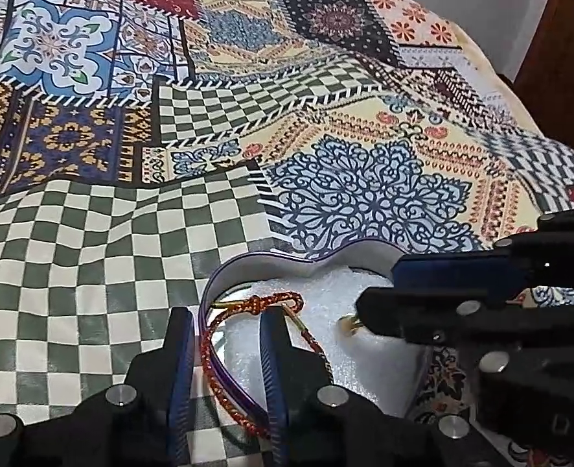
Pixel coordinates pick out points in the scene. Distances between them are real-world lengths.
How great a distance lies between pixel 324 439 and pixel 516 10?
2.267 m

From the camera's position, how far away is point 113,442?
0.064m

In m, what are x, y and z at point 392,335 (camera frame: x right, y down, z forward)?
(0.039, 0.037, 0.137)

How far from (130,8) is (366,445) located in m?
0.490

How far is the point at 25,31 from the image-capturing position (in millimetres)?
286

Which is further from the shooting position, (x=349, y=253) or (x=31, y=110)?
(x=31, y=110)

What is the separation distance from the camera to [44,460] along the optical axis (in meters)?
0.059

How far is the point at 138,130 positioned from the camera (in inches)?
12.01

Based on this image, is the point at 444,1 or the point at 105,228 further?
the point at 444,1

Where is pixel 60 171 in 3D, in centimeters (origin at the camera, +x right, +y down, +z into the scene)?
(-14.9, -4.1, 23.0)

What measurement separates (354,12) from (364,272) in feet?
1.754

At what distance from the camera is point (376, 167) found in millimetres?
250

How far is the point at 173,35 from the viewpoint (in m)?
0.414

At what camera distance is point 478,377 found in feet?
0.270

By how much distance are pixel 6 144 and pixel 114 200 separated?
0.393 ft

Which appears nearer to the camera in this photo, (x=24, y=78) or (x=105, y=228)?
(x=105, y=228)

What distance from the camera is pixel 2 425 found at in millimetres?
59
